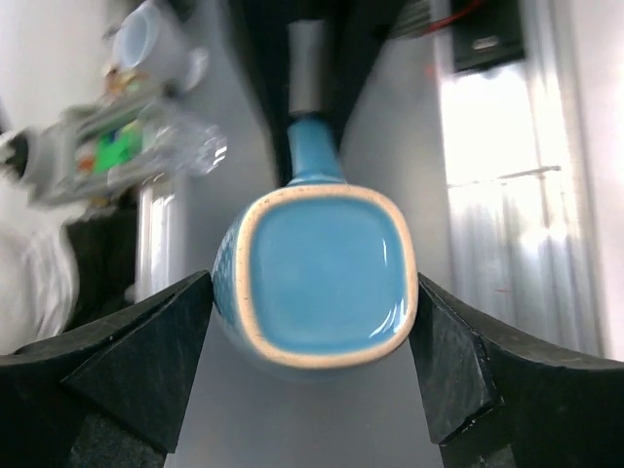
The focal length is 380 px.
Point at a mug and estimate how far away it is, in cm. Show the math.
Pixel: (315, 280)
Opposite edges: (268, 366), (373, 191)
Size in the image = sqrt((373 - 268)**2 + (366 - 191)**2) = 204 px
Physical size ~ 5.5 cm
Distance = focal length * physical size / size in the image = 380 * 5.5 / 204 = 10.2 cm
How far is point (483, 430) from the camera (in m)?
0.076
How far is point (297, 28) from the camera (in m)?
0.123
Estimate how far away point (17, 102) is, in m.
1.020
